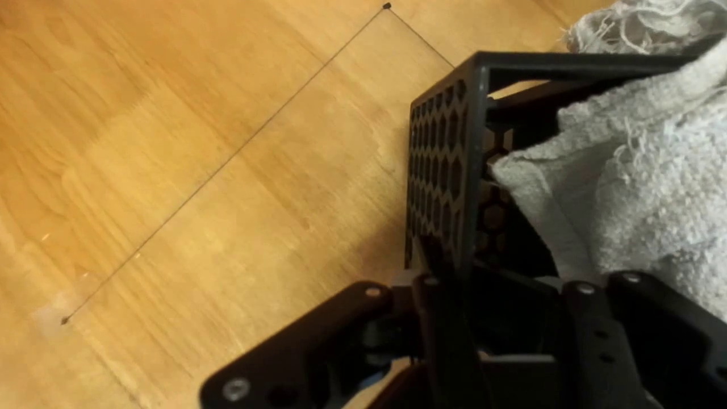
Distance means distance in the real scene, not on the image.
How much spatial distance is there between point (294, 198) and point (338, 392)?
0.18 m

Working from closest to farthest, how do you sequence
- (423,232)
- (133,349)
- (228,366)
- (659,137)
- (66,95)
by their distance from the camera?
(228,366) → (659,137) → (423,232) → (133,349) → (66,95)

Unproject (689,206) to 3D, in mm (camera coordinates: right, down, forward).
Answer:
(95, 0, 122)

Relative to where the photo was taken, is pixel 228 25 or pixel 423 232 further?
pixel 228 25

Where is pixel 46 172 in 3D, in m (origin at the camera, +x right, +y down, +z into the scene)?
(-0.222, -0.024, 0.291)

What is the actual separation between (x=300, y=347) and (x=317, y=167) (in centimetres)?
20.0

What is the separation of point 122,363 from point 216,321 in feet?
0.21

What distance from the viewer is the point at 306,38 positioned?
0.30m

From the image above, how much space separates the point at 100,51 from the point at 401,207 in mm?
246

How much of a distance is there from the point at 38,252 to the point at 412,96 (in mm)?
276

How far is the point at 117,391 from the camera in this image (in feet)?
0.87

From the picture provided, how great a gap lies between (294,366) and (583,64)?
11.1 cm

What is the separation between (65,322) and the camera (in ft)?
0.90

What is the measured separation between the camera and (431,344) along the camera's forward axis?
9.2cm

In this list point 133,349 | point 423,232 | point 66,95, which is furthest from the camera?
point 66,95

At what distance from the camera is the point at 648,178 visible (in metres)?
0.13

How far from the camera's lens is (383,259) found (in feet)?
0.90

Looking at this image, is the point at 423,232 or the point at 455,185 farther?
the point at 423,232

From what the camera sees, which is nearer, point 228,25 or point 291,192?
point 291,192

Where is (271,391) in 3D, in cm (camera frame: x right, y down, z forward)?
(-1.9, 3.8, 8.5)

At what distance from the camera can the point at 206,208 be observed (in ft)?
0.93

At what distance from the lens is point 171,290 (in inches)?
10.85

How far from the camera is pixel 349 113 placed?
0.956 feet
